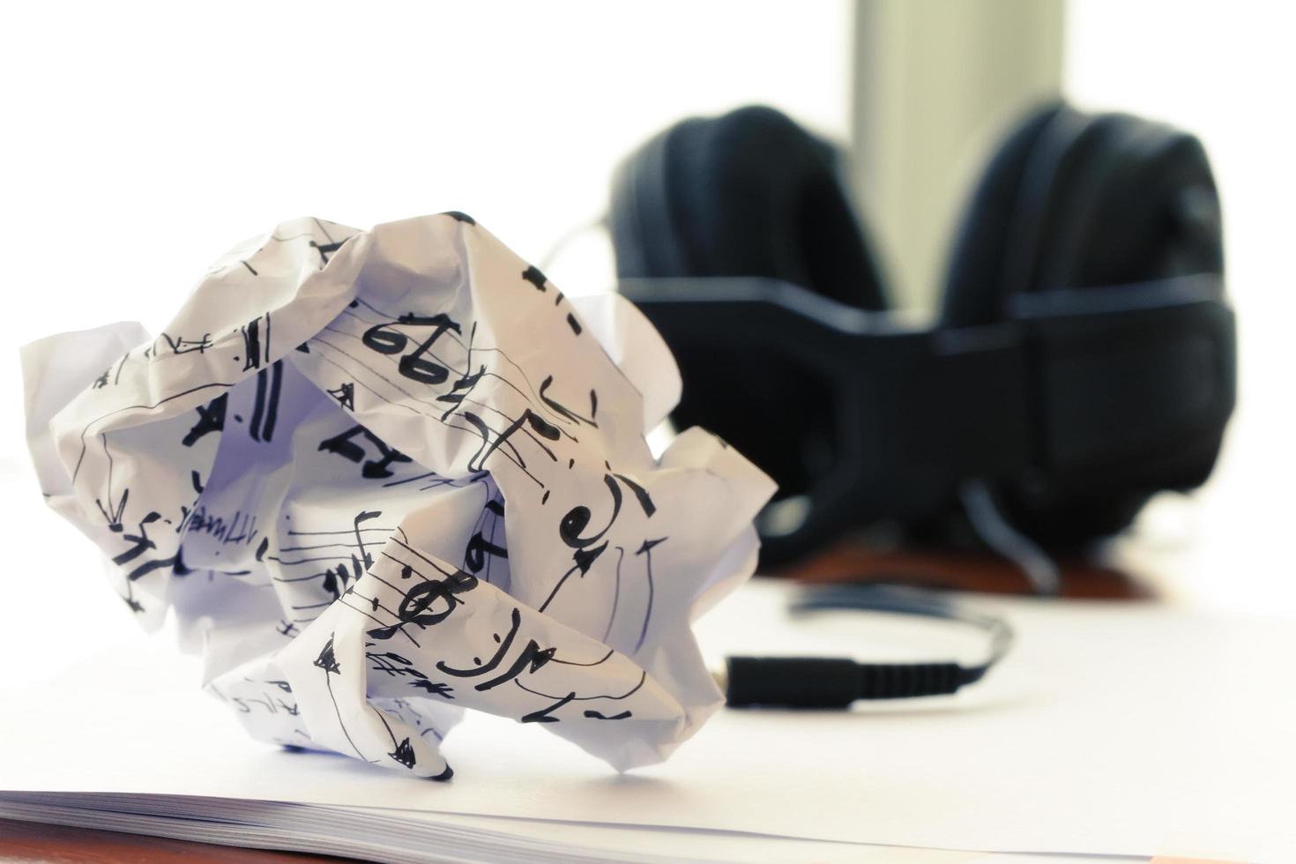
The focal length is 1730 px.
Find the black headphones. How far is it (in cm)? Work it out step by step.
Location: (1002, 353)
Opposite edges: (623, 286), (1230, 359)
Size in pixels = √((1230 - 623)² + (359 - 286)²) = 611 px
Actual size ≈ 13.6 cm
Depth = focal length · actual size / size in pixels = 1730 · 13.6 / 611 = 38.5 cm
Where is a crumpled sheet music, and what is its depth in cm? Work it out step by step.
Location: (400, 494)
Opposite edges: (27, 375), (727, 592)
Size in pixels = √((727 - 27)² + (592 - 375)²) = 733 px
Actual size ≈ 10.3 cm
Depth = focal length · actual size / size in pixels = 1730 · 10.3 / 733 = 24.3 cm
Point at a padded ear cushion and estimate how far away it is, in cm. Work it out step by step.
Location: (1083, 243)
Opposite edges: (1055, 543), (1098, 115)
Size in pixels = √((1098 - 1055)² + (543 - 115)²) = 430 px
Actual size ≈ 9.7 cm
Depth = focal length · actual size / size in pixels = 1730 · 9.7 / 430 = 39.0 cm
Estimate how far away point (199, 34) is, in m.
0.426
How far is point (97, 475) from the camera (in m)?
0.237
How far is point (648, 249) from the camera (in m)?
0.392
